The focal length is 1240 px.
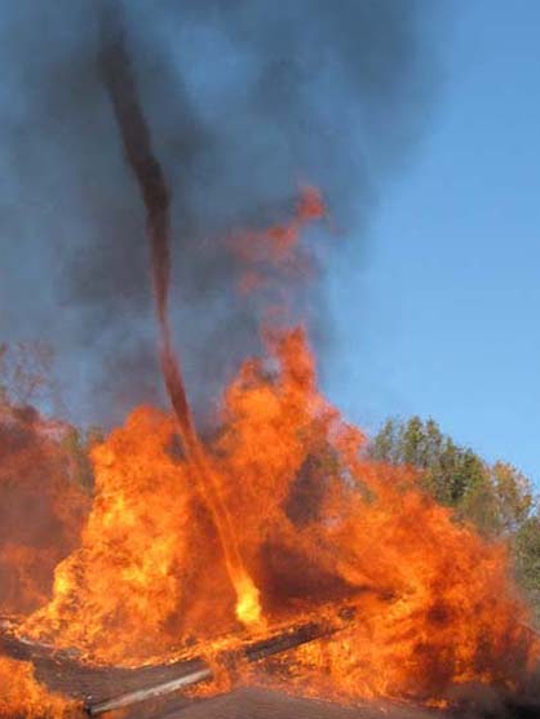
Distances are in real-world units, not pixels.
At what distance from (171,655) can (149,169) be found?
6748mm

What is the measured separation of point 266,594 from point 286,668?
1470 millimetres

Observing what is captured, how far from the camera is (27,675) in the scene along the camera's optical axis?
11149mm

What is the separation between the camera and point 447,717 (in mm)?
12628

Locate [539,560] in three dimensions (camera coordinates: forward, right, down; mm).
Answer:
(42759, 9407, 7032)

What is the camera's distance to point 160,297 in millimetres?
17499

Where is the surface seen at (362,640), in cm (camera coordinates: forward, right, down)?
(1312, 99, 302)

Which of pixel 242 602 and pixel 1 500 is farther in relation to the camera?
pixel 1 500

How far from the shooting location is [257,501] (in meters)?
15.6

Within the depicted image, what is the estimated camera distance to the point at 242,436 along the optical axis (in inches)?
650

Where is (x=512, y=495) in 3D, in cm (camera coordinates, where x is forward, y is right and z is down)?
(4306, 849, 475)

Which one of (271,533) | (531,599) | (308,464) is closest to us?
(271,533)

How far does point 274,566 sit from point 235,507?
1094 mm

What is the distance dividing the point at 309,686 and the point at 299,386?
509 centimetres

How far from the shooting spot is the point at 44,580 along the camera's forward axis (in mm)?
19721

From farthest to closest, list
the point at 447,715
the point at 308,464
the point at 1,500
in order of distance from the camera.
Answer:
1. the point at 1,500
2. the point at 308,464
3. the point at 447,715

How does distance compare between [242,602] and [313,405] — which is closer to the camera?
[242,602]

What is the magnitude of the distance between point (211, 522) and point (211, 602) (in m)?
1.00

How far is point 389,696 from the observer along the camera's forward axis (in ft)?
42.3

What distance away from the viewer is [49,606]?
548 inches

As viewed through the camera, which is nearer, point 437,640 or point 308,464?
point 437,640

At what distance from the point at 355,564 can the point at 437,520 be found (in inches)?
47.1

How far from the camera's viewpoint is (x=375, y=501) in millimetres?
15084
